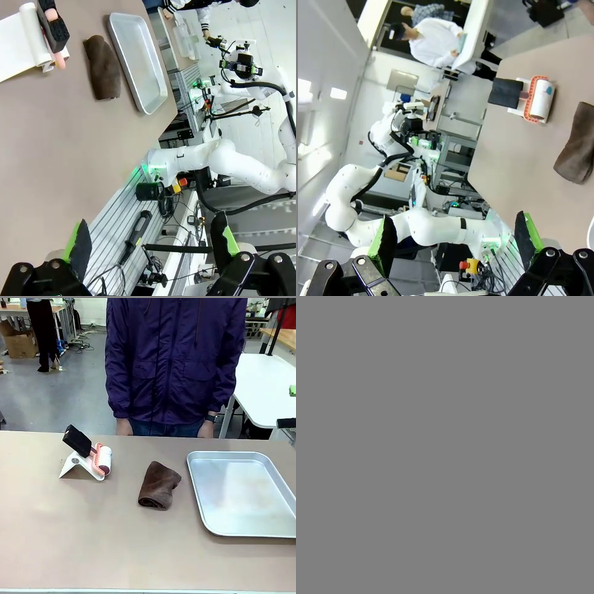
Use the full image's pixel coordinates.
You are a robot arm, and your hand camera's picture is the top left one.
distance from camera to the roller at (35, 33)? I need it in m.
About 0.277 m.

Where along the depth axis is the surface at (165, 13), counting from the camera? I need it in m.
About 1.854 m.

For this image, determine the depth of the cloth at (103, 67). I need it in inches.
About 20.9 in.

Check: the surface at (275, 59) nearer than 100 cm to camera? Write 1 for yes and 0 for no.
0

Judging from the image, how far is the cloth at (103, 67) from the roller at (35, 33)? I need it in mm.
About 260 mm.

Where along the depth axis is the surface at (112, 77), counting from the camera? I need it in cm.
About 53.7 cm.

